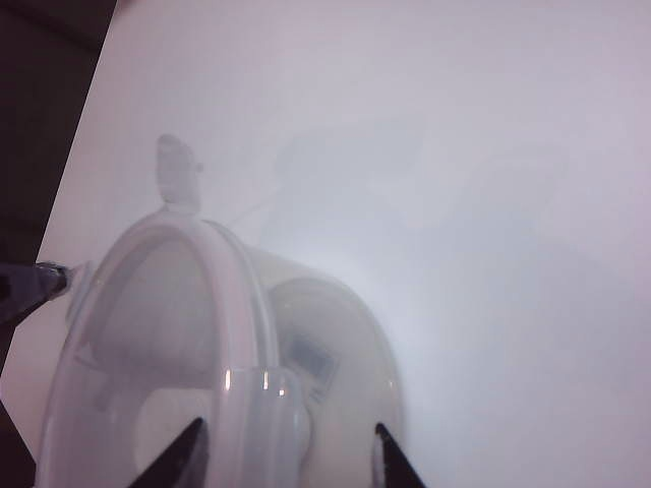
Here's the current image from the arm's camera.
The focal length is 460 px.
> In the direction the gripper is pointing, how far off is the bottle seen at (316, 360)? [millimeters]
Still 88 millimeters.
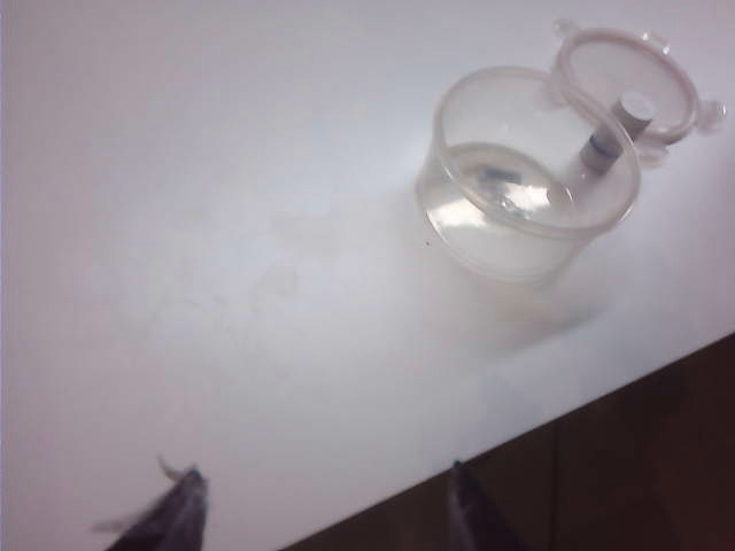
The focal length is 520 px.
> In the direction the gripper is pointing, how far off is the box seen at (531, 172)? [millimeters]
Still 386 millimeters.
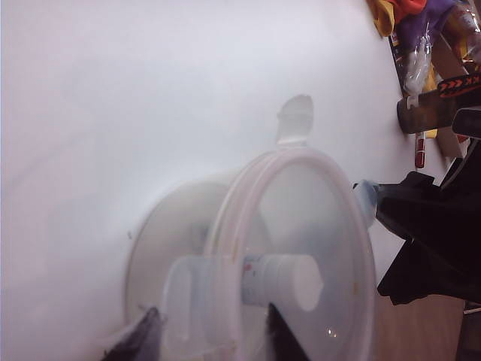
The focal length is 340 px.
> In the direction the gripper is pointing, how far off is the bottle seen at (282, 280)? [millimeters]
Still 82 millimeters.
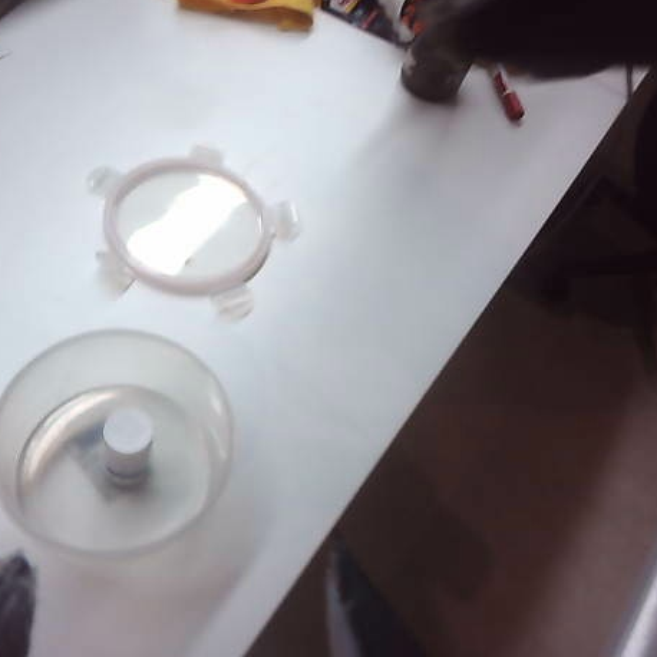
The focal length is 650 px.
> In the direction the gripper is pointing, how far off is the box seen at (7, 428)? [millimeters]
Still 313 millimeters.
